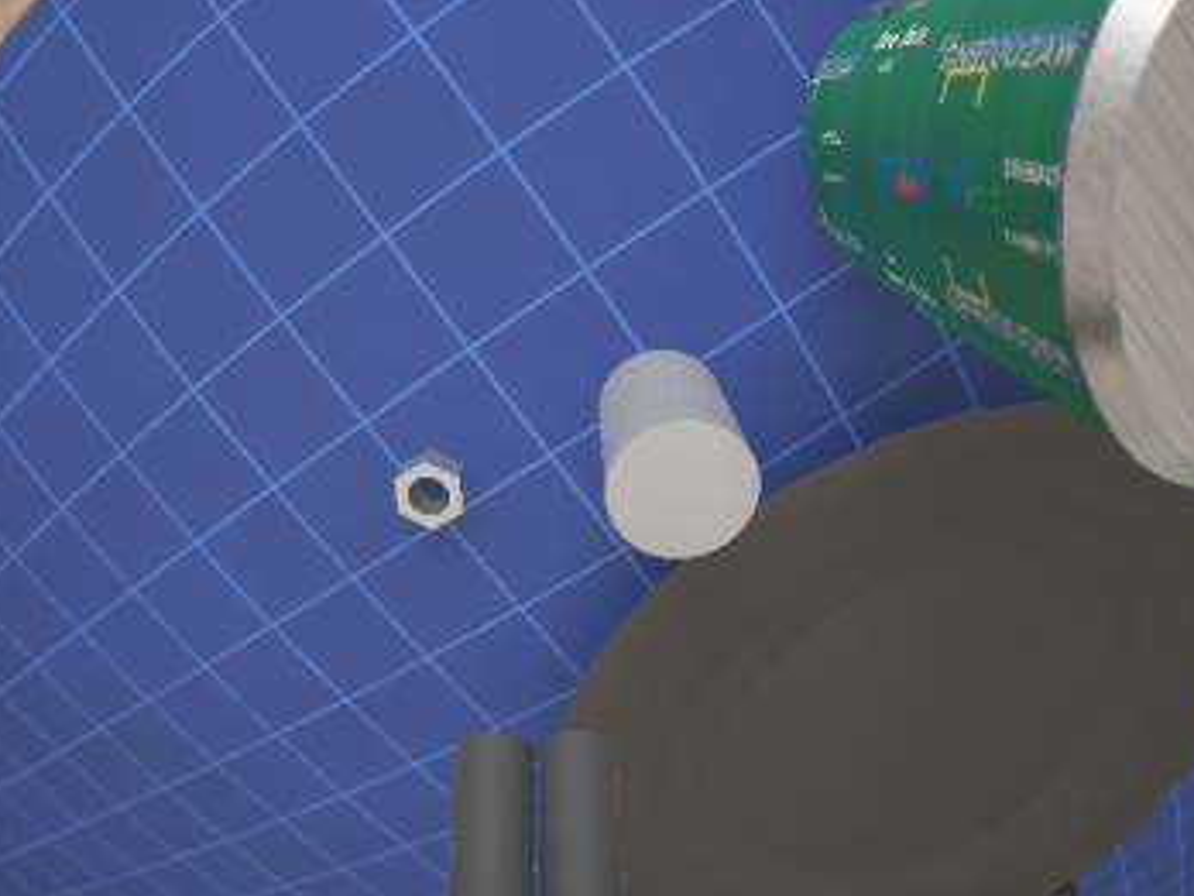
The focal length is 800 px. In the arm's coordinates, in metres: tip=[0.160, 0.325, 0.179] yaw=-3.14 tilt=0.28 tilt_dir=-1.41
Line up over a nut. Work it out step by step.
Nut: at (423, 502)
Where the gripper would land: (551, 478)
Offset right in the image ≈ -0.033 m
Offset up in the image ≈ -0.006 m
Image right, in the arm's axes = (cos(yaw), sin(yaw)) = (cos(-3.14), sin(-3.14)) = (-1.000, -0.002)
Image up, in the arm's axes = (-sin(yaw), cos(yaw)) = (0.002, -1.000)
Move = offset right × image right + offset up × image up = -0.033 × (-1.000, -0.002) + (-0.006) × (0.002, -1.000) = (0.033, 0.006) m
New position = tip + move = (0.160, 0.325) + (0.033, 0.006) = (0.193, 0.331) m
Length of the move = √(0.033² + 0.006²) = 0.034 m
Lined up before moving (within 0.02 m)? 0.034 ≥ 0.02, so no
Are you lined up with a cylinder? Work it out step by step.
Cylinder: at (674, 458)
Where the gripper would land: (551, 478)
Offset right in the image ≈ 0.023 m
Offset up in the image ≈ 0.027 m
Image right, in the arm's axes = (cos(yaw), sin(yaw)) = (cos(-3.14), sin(-3.14)) = (-1.000, -0.002)
Image up, in the arm's axes = (-sin(yaw), cos(yaw)) = (0.002, -1.000)
Move = offset right × image right + offset up × image up = 0.023 × (-1.000, -0.002) + 0.027 × (0.002, -1.000) = (-0.023, -0.027) m
New position = tip + move = (0.160, 0.325) + (-0.023, -0.027) = (0.137, 0.298) m
Length of the move = √((-0.023)² + (-0.027)²) = 0.035 m
Lined up (within 0.02 m)? 0.035 ≥ 0.02, so no
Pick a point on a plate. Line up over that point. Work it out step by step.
Plate: at (917, 691)
Where the gripper would land: (551, 478)
Offset right in the image ≈ 0.114 m
Offset up in the image ≈ -0.071 m
Image right, in the arm's axes = (cos(yaw), sin(yaw)) = (cos(-3.14), sin(-3.14)) = (-1.000, -0.002)
Image up, in the arm's axes = (-sin(yaw), cos(yaw)) = (0.002, -1.000)
Move = offset right × image right + offset up × image up = 0.114 × (-1.000, -0.002) + (-0.071) × (0.002, -1.000) = (-0.114, 0.071) m
New position = tip + move = (0.160, 0.325) + (-0.114, 0.071) = (0.046, 0.396) m
Length of the move = √((-0.114)² + 0.071²) = 0.134 m
Lined up before moving (within 0.02 m)? 0.134 ≥ 0.02, so no
